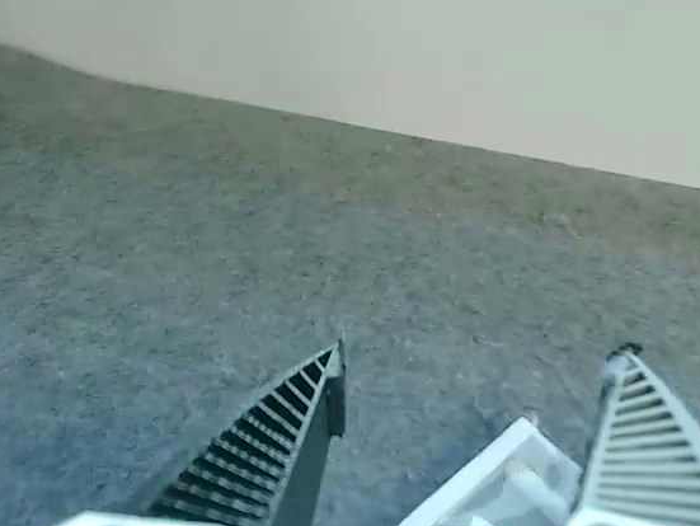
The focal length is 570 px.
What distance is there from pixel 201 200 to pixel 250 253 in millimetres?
77

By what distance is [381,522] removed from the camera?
27.6 cm

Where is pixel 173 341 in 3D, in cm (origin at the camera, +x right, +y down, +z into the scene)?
(-10.6, 4.7, 34.6)

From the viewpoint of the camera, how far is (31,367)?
0.319 m

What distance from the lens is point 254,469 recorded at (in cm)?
9.4

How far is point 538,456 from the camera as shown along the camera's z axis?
30.5 centimetres

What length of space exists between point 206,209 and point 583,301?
0.967ft

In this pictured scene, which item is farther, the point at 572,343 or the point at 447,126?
the point at 447,126

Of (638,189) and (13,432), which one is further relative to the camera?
(638,189)

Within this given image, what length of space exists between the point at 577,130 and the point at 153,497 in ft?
1.736

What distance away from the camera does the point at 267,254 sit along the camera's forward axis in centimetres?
41.8

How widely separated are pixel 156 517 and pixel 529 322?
34.8 centimetres

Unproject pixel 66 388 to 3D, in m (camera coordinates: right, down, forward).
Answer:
(-0.153, 0.068, 0.312)

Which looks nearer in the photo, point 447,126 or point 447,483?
point 447,483

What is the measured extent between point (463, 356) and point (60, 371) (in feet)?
0.778

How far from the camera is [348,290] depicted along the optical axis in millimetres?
399

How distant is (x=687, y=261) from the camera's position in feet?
1.566

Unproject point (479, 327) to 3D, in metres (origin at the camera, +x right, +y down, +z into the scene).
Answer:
(0.088, 0.043, 0.386)

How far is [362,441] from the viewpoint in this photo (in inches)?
12.16

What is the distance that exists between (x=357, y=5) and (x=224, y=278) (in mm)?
277

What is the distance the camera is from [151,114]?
21.79 inches
